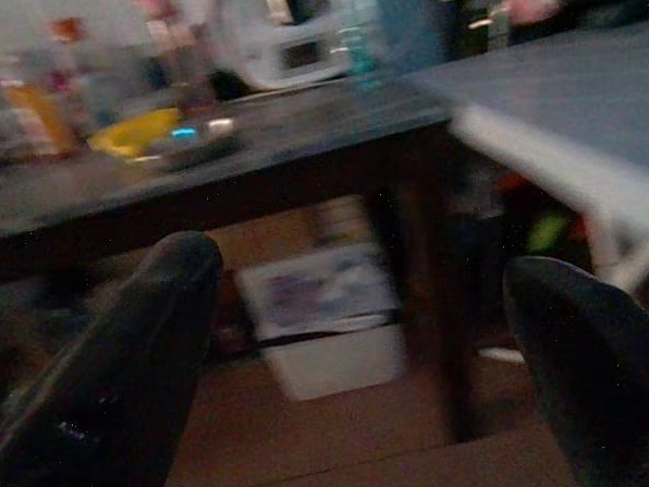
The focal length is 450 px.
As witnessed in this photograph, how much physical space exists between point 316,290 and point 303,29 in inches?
22.45

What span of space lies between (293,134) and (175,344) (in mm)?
559

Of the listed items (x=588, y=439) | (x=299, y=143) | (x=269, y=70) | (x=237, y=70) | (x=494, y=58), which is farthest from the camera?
(x=237, y=70)

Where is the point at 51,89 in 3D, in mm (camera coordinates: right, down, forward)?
(-623, -351, 1010)

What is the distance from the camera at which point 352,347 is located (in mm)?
1006

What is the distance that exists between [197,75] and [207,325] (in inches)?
40.44

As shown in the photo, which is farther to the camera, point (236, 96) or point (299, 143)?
point (236, 96)

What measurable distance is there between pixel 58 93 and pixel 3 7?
284mm

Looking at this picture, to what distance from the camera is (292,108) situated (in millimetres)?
771

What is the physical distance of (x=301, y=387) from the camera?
1.084m

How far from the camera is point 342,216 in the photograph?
45.39 inches

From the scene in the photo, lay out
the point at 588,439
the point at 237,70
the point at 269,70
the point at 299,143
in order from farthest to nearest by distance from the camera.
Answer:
the point at 237,70, the point at 269,70, the point at 299,143, the point at 588,439

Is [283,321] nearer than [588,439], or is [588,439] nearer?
[588,439]

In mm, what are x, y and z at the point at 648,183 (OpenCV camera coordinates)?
(214, -39, 282)

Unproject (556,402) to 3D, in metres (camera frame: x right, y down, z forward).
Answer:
(0.043, 0.029, 0.079)

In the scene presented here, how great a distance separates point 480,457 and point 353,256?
517 millimetres

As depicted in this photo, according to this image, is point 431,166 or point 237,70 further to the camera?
point 237,70

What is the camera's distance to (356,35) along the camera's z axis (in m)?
0.728

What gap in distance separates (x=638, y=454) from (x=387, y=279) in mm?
979

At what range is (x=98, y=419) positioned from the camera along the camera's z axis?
57 mm

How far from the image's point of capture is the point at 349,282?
1038 mm

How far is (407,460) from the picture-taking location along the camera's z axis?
0.908 metres

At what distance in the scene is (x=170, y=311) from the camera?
7.2 centimetres
